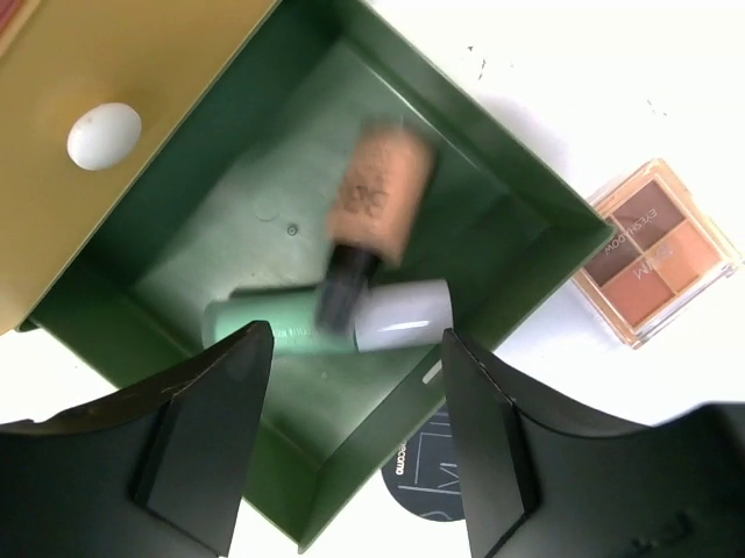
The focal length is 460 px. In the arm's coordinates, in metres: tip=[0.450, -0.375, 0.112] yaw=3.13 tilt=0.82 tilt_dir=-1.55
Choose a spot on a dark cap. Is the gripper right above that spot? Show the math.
Dark cap: at (346, 283)
Going straight down, the gripper lands at: (365, 311)
Offset right in the picture ~ -0.007 m
Offset up in the picture ~ 0.014 m
Picture right, in the arm's axes = (cos(yaw), sin(yaw)) = (cos(3.13), sin(3.13)) = (-1.000, 0.012)
Picture up, in the arm's axes = (-sin(yaw), cos(yaw)) = (-0.012, -1.000)
Move = offset right * picture right + offset up * picture up = -0.007 * (-1.000, 0.012) + 0.014 * (-0.012, -1.000) = (0.007, -0.014) m
Target = tip + move = (0.450, -0.375) + (0.007, -0.014) = (0.457, -0.389) m
Distance to move = sqrt(0.007**2 + (-0.014)**2) = 0.016 m
Lined up (within 0.02 m)? 0.016 < 0.02, so yes
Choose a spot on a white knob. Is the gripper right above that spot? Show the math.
White knob: at (103, 133)
Going straight down, the gripper lands at: (365, 311)
Offset right in the picture ~ -0.066 m
Offset up in the picture ~ 0.058 m
Picture right, in the arm's axes = (cos(yaw), sin(yaw)) = (cos(3.13), sin(3.13)) = (-1.000, 0.012)
Picture up, in the arm's axes = (-sin(yaw), cos(yaw)) = (-0.012, -1.000)
Move = offset right * picture right + offset up * picture up = -0.066 * (-1.000, 0.012) + 0.058 * (-0.012, -1.000) = (0.065, -0.059) m
Target = tip + move = (0.450, -0.375) + (0.065, -0.059) = (0.515, -0.434) m
Distance to move = sqrt(0.065**2 + (-0.059)**2) = 0.088 m
Lined up (within 0.02 m)? 0.088 >= 0.02, so no
